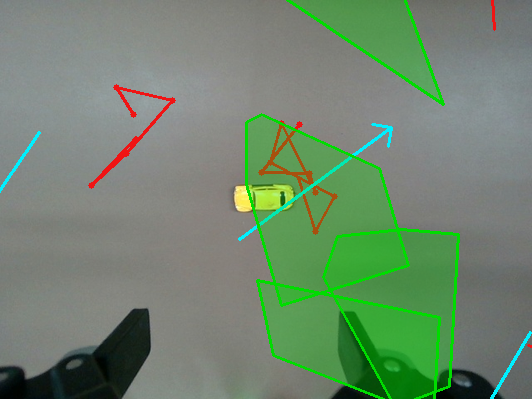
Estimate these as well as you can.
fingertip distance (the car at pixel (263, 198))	40 cm.
